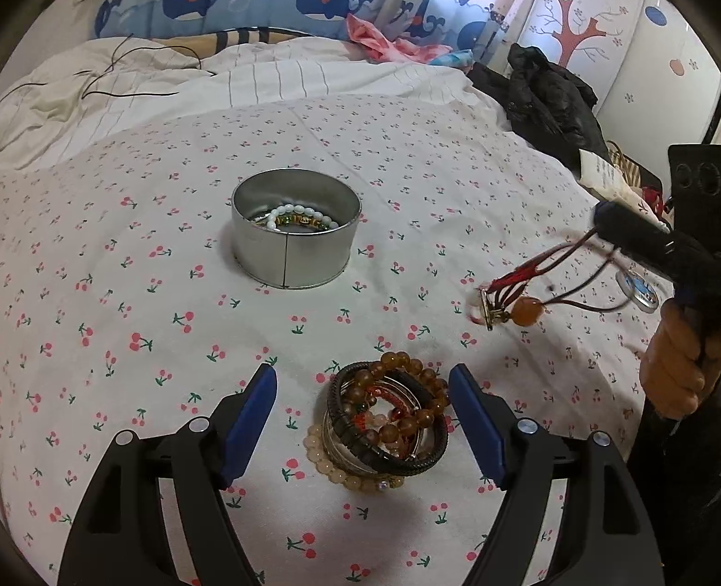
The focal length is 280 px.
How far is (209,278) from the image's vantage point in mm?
186

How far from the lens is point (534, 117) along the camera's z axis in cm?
61.3

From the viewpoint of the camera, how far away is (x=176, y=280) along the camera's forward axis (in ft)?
0.579

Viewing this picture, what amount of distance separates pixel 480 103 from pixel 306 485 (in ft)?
3.247

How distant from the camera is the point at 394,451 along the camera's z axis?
0.463 feet

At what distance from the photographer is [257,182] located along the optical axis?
0.691 ft

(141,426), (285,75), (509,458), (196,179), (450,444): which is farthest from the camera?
(285,75)

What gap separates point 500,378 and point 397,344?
8.4 cm

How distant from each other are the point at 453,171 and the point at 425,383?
0.309 m

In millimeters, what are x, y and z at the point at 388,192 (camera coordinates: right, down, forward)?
(30, -111, 298)

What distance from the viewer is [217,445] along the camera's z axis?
0.216ft

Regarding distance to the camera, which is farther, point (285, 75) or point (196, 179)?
point (285, 75)

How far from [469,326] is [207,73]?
0.789 meters

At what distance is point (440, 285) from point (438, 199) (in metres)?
0.125

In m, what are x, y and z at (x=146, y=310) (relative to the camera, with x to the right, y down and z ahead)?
(-0.148, 0.012, 0.156)

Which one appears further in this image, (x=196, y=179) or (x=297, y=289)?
(x=196, y=179)

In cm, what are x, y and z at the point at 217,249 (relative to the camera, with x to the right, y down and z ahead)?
(-11.4, -3.5, 20.5)

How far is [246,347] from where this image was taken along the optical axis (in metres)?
0.166

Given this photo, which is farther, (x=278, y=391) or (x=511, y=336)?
(x=511, y=336)

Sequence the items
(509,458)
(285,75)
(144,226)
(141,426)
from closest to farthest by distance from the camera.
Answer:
(509,458) → (141,426) → (144,226) → (285,75)

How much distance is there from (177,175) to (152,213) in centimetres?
6.9

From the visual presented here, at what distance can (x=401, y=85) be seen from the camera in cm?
59.6

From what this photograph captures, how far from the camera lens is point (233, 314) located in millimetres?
175
